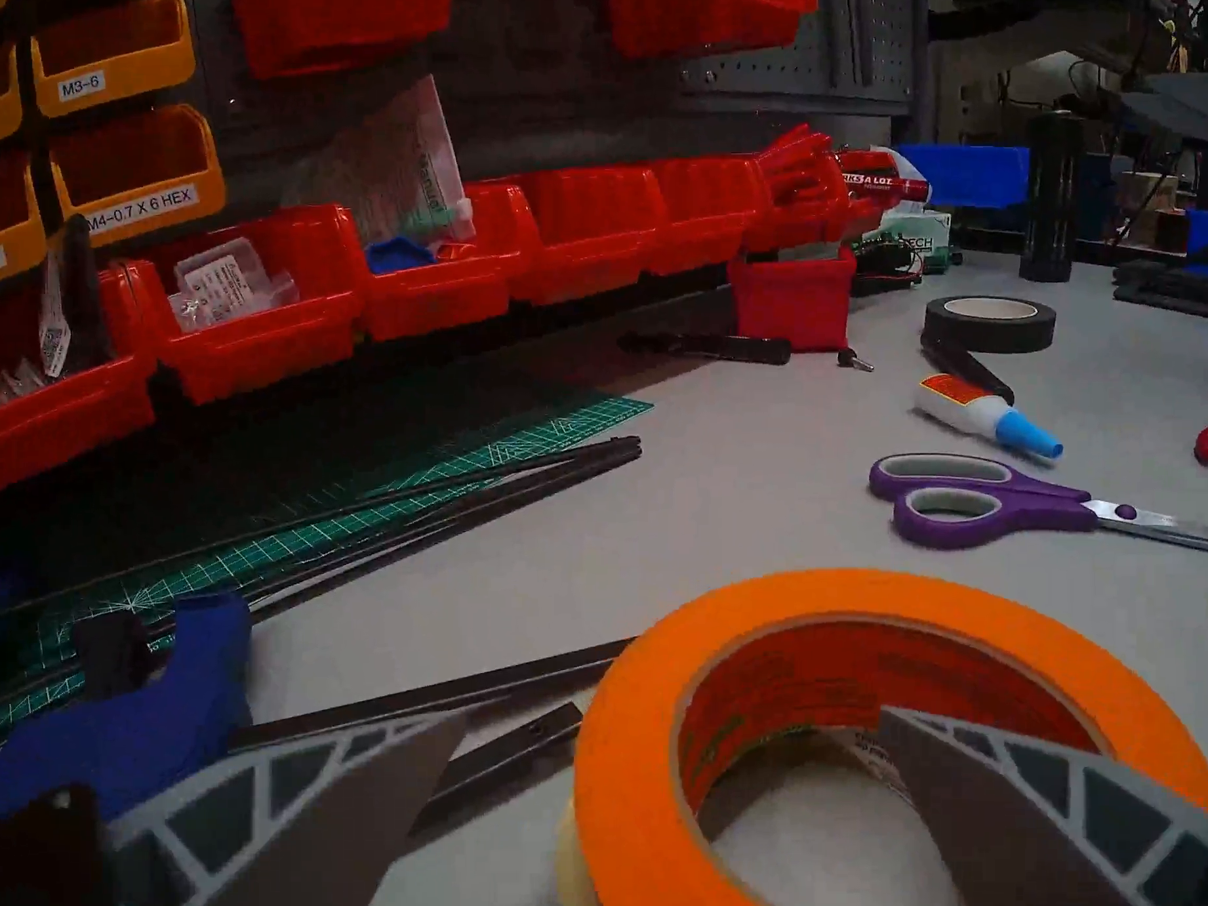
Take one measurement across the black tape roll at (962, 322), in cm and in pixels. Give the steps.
Actual size ~ 10.6 cm
Edges: (925, 319), (1054, 328)
Size in the image = sqrt((1054 - 925)**2 + (328 - 319)**2) = 129 px
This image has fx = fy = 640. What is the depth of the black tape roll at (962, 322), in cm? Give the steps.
Distance from the camera = focal length * actual size / size in the image = 640 * 10.6 / 129 = 52.6 cm
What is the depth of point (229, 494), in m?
0.390
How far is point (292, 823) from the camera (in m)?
0.069
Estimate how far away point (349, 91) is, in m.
0.404
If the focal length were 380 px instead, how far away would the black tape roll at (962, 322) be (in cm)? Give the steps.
Distance from the camera = focal length * actual size / size in the image = 380 * 10.6 / 129 = 31.2 cm
